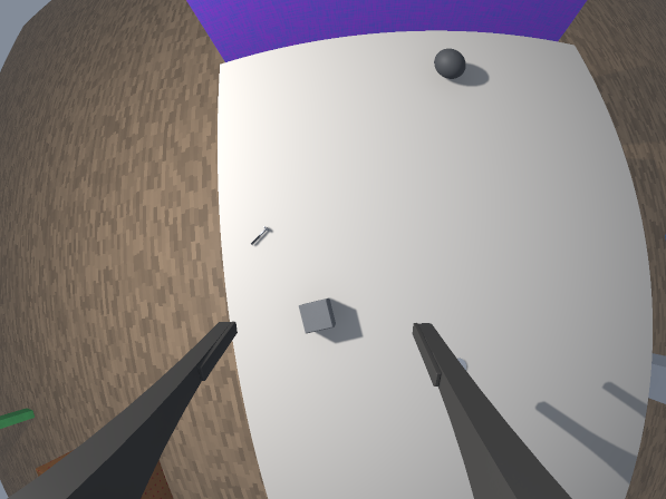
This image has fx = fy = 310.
<question>I'm trying to tell which is farther from the camera, the cube at 317,315 or pixel 617,116. Answer in a sentence.</question>
<answer>My answer is pixel 617,116.</answer>
<question>How far away does the ball at 450,64 sit from the point where this was shot? Use centimetres. Tell me briefly.</question>
<answer>Depth: 31.6 cm.</answer>
<question>Now find how far the cube at 317,315 is from the ball at 450,64. Use centimetres. Answer in a sentence.</question>
<answer>They're about 34.1 cm apart.</answer>
<question>Is pixel 169,209 out past 300 cm from the camera? (Y/N)</question>
<answer>N.</answer>
